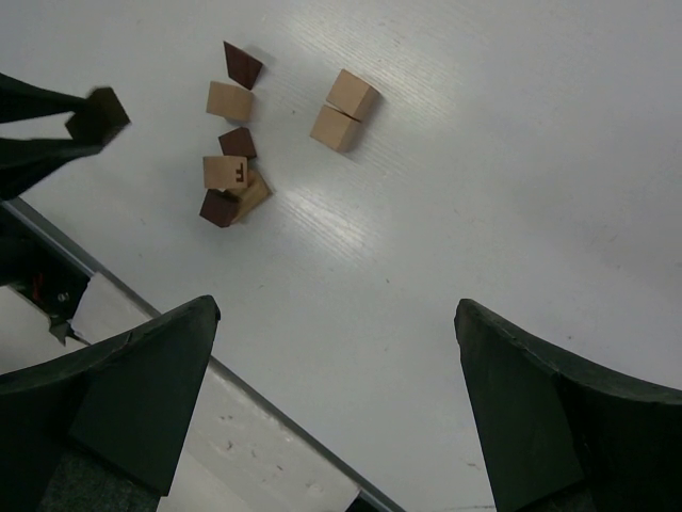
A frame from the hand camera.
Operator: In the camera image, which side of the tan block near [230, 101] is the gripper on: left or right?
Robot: Right
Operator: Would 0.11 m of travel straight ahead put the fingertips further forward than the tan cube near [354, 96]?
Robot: No
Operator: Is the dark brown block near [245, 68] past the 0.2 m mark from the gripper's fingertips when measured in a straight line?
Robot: Yes
